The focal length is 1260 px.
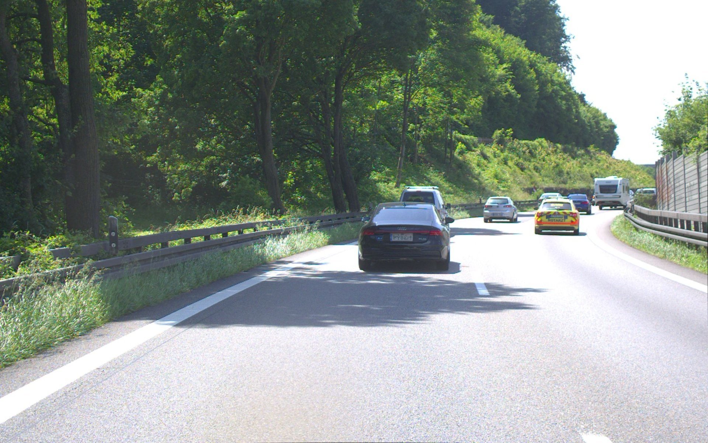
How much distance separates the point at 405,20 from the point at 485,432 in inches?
1874

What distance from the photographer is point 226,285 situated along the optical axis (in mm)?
21189

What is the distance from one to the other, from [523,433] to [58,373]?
14.4 feet

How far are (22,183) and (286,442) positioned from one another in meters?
15.1

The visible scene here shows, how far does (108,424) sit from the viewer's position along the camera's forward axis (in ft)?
27.7

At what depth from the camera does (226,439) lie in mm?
7973

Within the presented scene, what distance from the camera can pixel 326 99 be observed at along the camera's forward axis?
58.2m

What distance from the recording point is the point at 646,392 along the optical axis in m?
10.3

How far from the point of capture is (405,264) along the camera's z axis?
27740 mm

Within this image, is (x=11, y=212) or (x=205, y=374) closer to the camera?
(x=205, y=374)

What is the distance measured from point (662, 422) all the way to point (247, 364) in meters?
4.05

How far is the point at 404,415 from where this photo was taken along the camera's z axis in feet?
29.2

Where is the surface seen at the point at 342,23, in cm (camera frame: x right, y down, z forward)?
(-37, -729, 4801)

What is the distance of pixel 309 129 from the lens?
59.4m

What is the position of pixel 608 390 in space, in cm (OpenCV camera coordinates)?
(208, 140, 1024)

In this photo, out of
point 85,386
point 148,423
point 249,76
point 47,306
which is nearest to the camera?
point 148,423

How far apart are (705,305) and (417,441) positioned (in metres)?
11.8

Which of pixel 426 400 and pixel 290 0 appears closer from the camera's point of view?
pixel 426 400

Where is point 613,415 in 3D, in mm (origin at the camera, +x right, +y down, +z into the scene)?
(1886, 1418, 9096)

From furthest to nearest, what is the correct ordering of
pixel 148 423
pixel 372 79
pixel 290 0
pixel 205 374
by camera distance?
1. pixel 372 79
2. pixel 290 0
3. pixel 205 374
4. pixel 148 423

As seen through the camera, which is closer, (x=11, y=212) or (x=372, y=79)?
(x=11, y=212)

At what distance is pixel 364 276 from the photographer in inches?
936

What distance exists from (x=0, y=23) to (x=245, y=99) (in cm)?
2262
